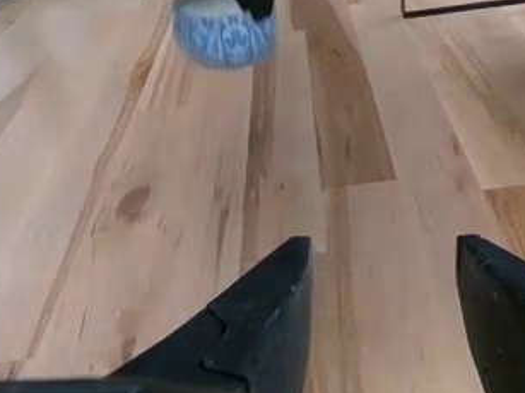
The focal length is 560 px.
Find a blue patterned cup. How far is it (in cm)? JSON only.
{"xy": [230, 40], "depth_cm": 31.6}
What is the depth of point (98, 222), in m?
0.314
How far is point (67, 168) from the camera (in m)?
0.360
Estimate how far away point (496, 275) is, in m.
0.086
